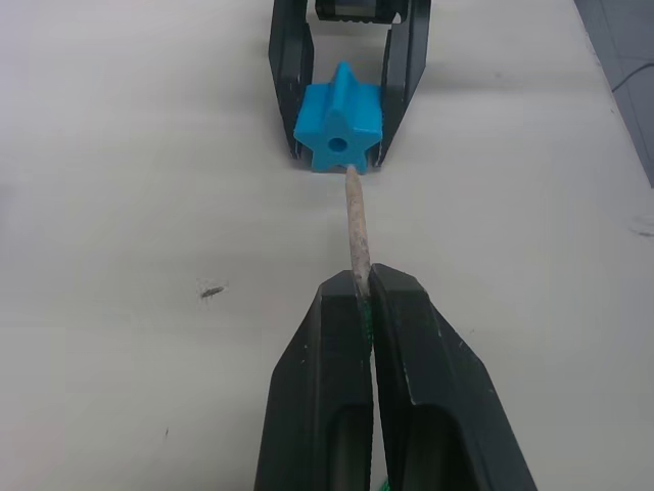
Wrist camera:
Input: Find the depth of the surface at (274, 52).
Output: Approx. 15.6 centimetres
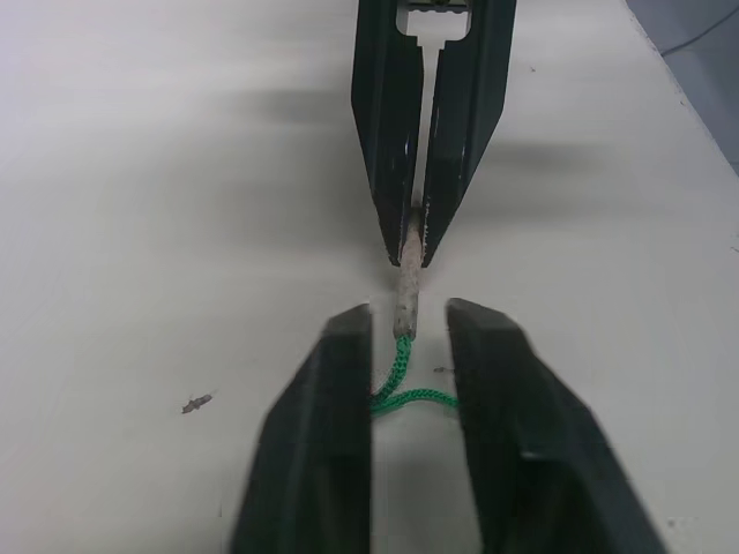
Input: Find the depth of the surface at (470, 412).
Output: Approx. 7.6 centimetres
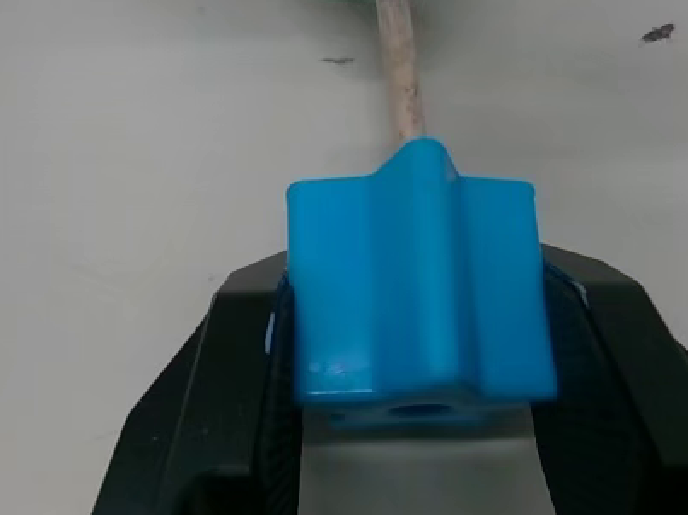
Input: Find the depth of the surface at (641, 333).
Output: Approx. 6.9 centimetres
